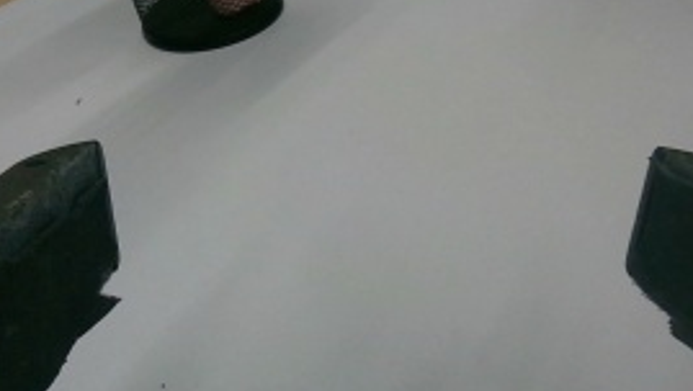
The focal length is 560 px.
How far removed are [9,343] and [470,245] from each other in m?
0.137

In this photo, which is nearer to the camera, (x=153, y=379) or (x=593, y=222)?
(x=153, y=379)

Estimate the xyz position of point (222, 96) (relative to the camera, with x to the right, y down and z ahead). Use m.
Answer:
(-0.059, -0.047, 0.263)

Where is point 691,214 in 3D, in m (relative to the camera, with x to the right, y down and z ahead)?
(0.044, 0.002, 0.073)

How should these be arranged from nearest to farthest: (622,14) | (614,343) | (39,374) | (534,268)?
(39,374) → (614,343) → (534,268) → (622,14)

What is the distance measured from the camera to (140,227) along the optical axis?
0.203 meters

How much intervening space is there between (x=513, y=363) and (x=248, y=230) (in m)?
0.097

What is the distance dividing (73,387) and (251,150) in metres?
0.110

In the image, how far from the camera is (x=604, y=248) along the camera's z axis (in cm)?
17.2

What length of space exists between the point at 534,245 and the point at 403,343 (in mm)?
53

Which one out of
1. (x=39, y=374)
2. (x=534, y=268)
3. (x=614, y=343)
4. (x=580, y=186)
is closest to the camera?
(x=39, y=374)

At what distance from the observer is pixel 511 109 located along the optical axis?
0.229 meters

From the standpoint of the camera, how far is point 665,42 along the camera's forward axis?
0.253 metres

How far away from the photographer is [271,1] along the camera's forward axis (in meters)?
0.313

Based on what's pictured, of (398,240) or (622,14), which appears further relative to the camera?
(622,14)

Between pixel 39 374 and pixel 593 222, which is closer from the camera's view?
pixel 39 374

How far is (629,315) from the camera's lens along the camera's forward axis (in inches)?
6.06

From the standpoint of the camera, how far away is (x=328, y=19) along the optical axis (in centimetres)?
30.9

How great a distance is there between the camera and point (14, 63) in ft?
1.044

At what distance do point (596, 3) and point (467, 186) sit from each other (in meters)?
0.156

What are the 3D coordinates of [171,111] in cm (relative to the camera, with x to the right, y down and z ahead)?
(-8.2, -3.9, 25.8)

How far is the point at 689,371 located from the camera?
0.459 feet

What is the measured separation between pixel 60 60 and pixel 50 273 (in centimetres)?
28.1
